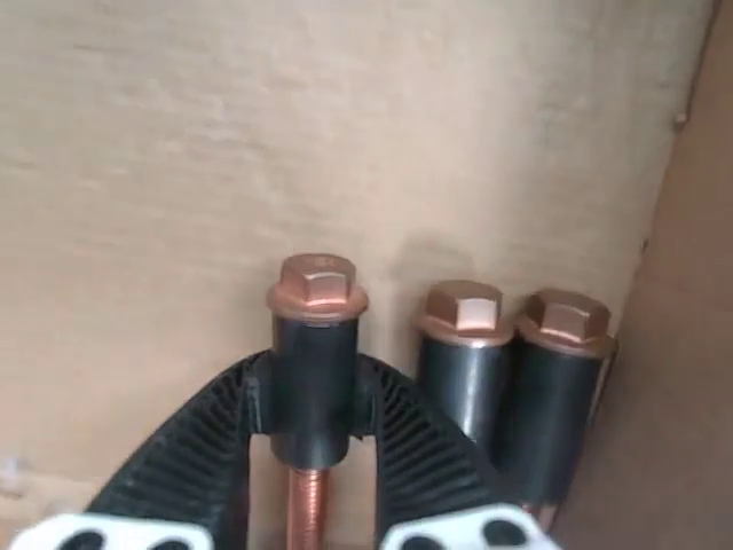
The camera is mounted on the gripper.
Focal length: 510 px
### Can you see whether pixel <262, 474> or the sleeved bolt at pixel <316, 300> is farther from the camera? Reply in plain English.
Of the two, pixel <262, 474> and the sleeved bolt at pixel <316, 300>, the farther is pixel <262, 474>.

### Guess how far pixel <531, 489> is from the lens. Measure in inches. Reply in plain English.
From where the picture was taken, pixel <531, 489> is about 4.6 in away.

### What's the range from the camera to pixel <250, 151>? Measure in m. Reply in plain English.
The camera is separated from pixel <250, 151> by 0.120 m.

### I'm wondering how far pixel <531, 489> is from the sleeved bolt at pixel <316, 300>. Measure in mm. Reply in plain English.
The vector from the sleeved bolt at pixel <316, 300> to pixel <531, 489> has a length of 66 mm.

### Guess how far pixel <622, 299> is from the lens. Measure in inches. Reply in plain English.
The range from the camera to pixel <622, 299> is 4.9 in.

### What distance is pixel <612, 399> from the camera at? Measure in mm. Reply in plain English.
Measured from the camera, pixel <612, 399> is 123 mm away.

